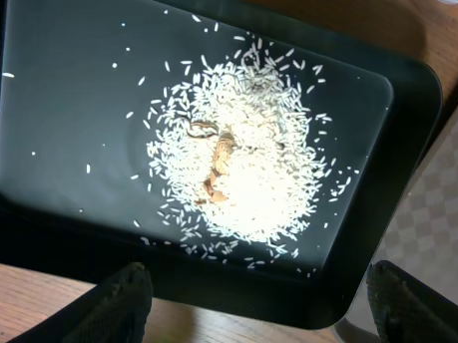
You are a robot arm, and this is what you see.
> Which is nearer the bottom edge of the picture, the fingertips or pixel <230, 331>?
pixel <230, 331>
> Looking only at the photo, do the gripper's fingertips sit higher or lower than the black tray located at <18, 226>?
lower
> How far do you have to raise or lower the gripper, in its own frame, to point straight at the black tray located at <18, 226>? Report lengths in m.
down 0.068 metres
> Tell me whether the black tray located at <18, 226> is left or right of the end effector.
left
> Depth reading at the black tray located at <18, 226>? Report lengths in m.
roughly 0.228 metres
